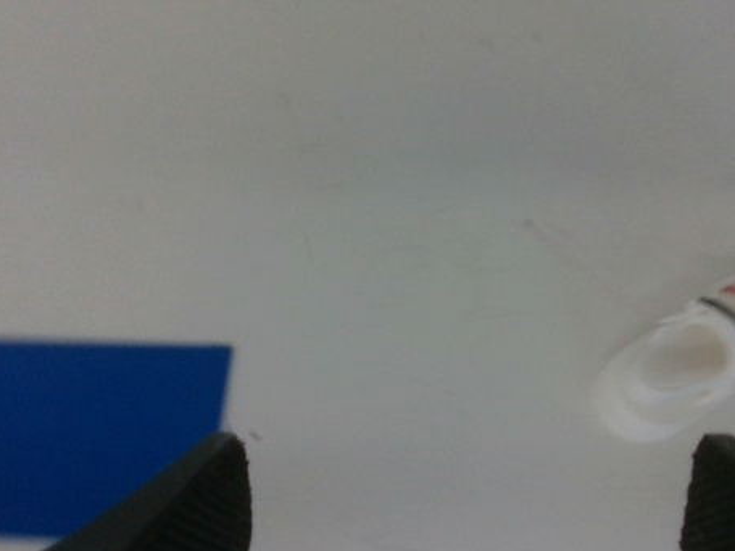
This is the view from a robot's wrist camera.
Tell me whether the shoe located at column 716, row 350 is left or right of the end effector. right
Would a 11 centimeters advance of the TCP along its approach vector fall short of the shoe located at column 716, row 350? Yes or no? Yes.
